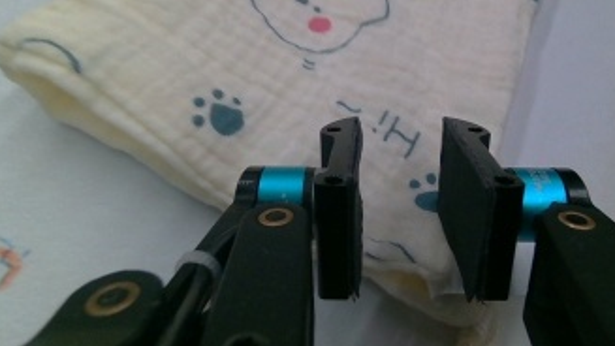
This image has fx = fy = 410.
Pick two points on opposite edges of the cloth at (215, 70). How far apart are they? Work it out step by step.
True size ≈ 14.8 cm
Edge pixels: (6, 28), (503, 130)
Apparent size = √((503 - 6)² + (130 - 28)²) = 507 px
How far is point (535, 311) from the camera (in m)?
0.073
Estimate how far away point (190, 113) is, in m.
0.115
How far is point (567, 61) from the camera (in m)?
0.160
